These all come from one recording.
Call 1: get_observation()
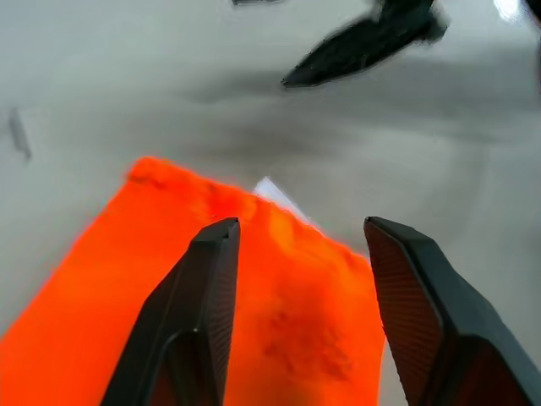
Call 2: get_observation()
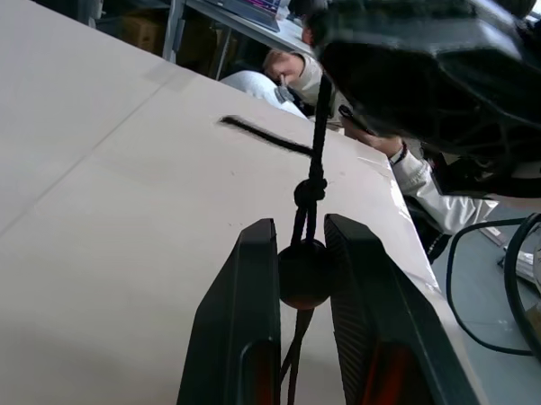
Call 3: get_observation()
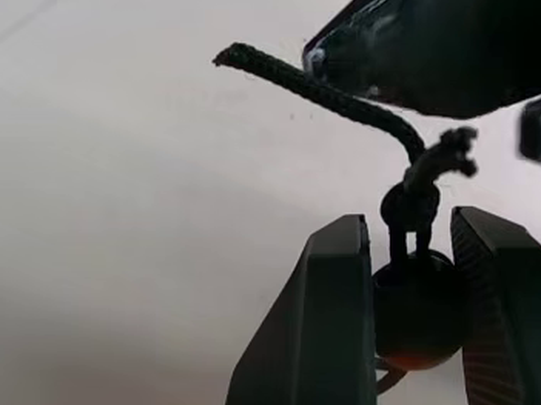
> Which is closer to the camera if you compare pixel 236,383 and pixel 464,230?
pixel 236,383
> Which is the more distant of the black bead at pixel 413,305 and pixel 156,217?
pixel 156,217
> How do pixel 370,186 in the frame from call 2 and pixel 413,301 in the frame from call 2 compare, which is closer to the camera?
pixel 413,301 in the frame from call 2
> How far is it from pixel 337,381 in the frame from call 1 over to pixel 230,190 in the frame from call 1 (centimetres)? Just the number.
9.8
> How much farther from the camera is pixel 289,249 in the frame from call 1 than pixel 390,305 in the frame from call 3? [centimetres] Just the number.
5.1
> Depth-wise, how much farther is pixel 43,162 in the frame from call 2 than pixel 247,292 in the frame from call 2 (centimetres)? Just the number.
22.1
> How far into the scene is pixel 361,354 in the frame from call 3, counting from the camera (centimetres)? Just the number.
6.4
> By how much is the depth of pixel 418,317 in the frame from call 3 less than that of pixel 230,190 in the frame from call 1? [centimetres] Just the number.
8.0
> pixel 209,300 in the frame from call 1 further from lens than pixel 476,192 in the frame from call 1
no
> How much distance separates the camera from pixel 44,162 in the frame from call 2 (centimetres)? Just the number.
28.6
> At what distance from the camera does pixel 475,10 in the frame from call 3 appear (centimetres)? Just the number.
10.6
